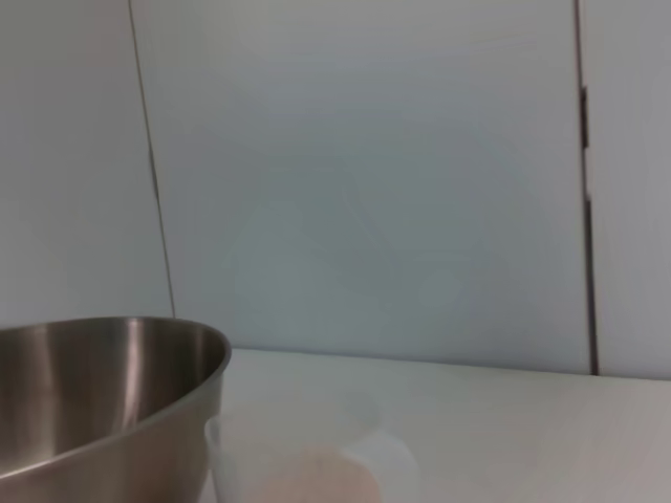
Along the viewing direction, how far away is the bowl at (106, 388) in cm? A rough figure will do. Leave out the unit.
37
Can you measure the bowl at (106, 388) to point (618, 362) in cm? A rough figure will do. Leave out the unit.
36
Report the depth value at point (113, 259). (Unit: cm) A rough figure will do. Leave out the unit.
68
